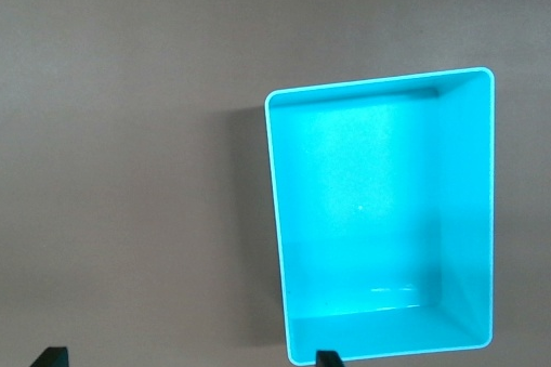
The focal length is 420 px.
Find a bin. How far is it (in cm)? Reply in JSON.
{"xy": [383, 214], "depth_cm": 55.8}
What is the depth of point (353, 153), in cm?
54.5
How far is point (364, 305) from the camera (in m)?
0.582
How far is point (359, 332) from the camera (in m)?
0.534
